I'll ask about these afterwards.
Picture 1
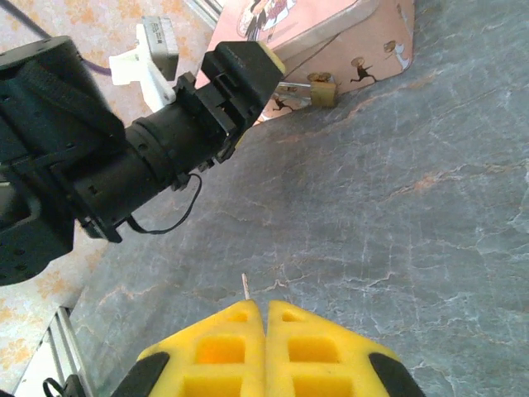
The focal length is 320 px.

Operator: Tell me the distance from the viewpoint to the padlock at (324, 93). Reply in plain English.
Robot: From the viewpoint of this photo, the padlock at (324, 93) is 32.7 centimetres away.
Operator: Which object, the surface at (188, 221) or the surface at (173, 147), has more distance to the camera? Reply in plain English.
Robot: Of the surface at (188, 221) and the surface at (173, 147), the more distant from the viewpoint is the surface at (188, 221).
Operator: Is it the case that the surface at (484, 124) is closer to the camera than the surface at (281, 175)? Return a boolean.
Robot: True
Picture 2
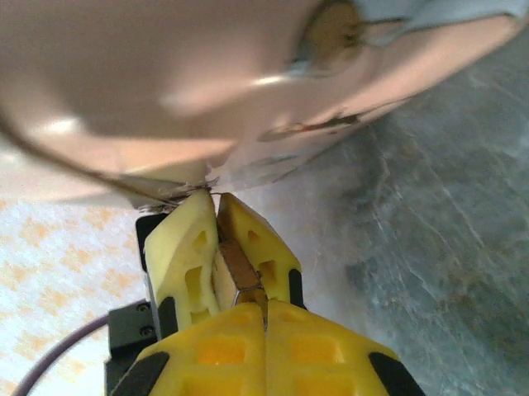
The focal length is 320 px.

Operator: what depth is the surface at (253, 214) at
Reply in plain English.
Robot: Relative to the camera, the surface at (253, 214) sits at a depth of 12.3 centimetres.
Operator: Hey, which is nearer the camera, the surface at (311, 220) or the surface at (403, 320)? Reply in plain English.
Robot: In the depth comparison of the surface at (311, 220) and the surface at (403, 320), the closer one is the surface at (403, 320).
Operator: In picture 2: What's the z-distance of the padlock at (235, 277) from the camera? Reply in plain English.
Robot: The image puts the padlock at (235, 277) at a depth of 9.4 centimetres.
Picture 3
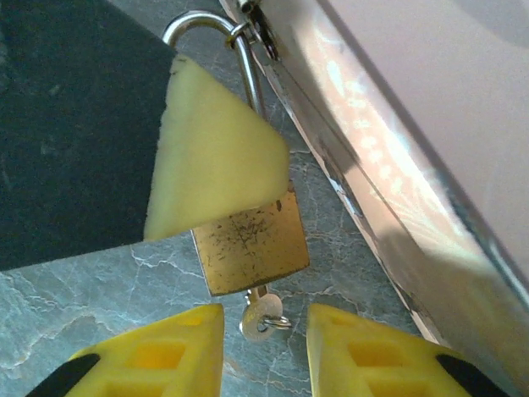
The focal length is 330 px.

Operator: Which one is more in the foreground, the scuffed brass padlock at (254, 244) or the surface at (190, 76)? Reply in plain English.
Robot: Between the scuffed brass padlock at (254, 244) and the surface at (190, 76), the one closer to the camera is the surface at (190, 76).
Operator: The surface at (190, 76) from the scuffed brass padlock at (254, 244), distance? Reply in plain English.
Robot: Measured in 3D, the distance from the surface at (190, 76) to the scuffed brass padlock at (254, 244) is 4.6 centimetres.
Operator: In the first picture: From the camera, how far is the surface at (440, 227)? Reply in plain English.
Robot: The distance between the lens and the surface at (440, 227) is 22.1 centimetres.
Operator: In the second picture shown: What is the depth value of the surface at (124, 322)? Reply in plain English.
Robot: The surface at (124, 322) sits 15.6 centimetres from the camera.
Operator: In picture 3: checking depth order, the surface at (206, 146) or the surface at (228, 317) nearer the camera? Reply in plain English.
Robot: Looking at the surface at (206, 146) and the surface at (228, 317), what sits nearer the lens is the surface at (206, 146).
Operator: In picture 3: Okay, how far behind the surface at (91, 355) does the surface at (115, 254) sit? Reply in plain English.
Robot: The depth of the surface at (115, 254) exceeds that of the surface at (91, 355) by 8.4 centimetres.
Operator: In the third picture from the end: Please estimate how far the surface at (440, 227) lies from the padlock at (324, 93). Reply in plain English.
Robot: Going straight from the surface at (440, 227) to the padlock at (324, 93) covers 17.4 centimetres.
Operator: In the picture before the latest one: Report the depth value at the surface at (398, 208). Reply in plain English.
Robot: The camera is separated from the surface at (398, 208) by 9.3 centimetres.
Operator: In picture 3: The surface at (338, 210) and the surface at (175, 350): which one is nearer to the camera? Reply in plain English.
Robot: Looking at the surface at (338, 210) and the surface at (175, 350), the camera sits closer to the surface at (175, 350).
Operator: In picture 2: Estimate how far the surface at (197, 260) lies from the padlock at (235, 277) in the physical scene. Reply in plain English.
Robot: The direct distance between the padlock at (235, 277) and the surface at (197, 260) works out to 2.2 centimetres.
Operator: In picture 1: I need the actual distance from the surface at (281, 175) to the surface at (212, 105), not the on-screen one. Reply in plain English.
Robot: The real-world distance between the surface at (281, 175) and the surface at (212, 105) is approximately 13.4 centimetres.
